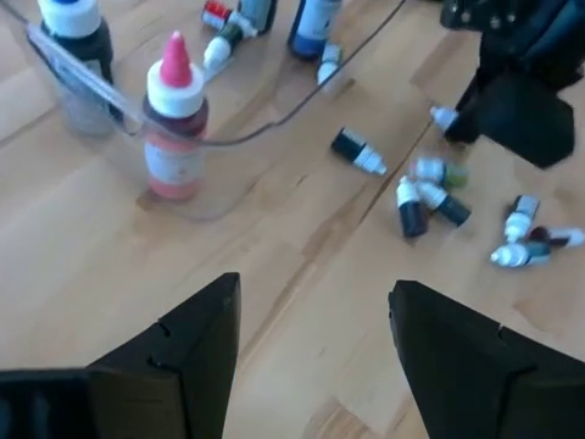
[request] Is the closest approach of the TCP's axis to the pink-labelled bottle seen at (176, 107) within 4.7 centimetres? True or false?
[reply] false
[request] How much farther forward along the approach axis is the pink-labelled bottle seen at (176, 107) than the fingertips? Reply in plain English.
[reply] The approach depth from the fingertips to the pink-labelled bottle seen at (176, 107) is about 10.6 centimetres.
